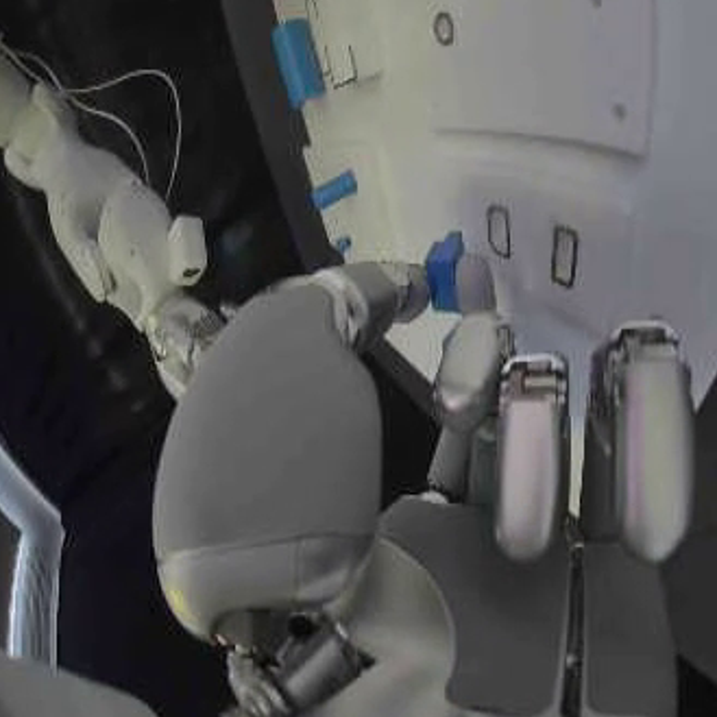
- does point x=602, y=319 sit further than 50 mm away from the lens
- yes
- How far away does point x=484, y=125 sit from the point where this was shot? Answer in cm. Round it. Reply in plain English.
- The distance between the lens and point x=484, y=125 is 11 cm.
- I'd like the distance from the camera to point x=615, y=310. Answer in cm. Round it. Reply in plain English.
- Point x=615, y=310 has a depth from the camera of 9 cm.
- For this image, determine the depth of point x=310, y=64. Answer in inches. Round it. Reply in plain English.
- Relative to the camera, point x=310, y=64 sits at a depth of 8 in.
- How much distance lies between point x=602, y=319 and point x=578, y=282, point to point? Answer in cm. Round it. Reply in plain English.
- The estimated distance from point x=578, y=282 to point x=602, y=319 is 2 cm.
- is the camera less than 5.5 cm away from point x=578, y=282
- no
